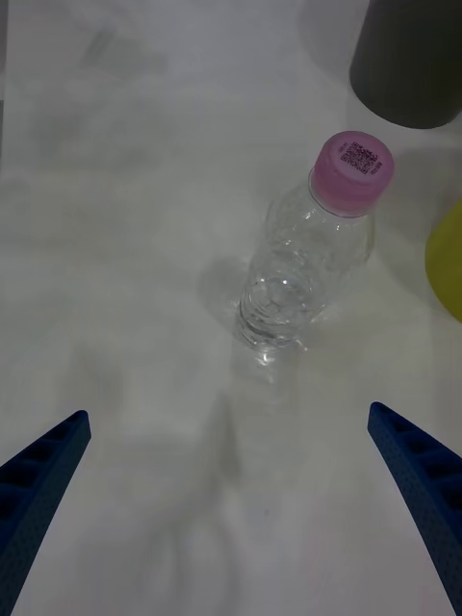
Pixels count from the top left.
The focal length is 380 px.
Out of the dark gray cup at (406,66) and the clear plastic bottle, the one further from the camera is the dark gray cup.
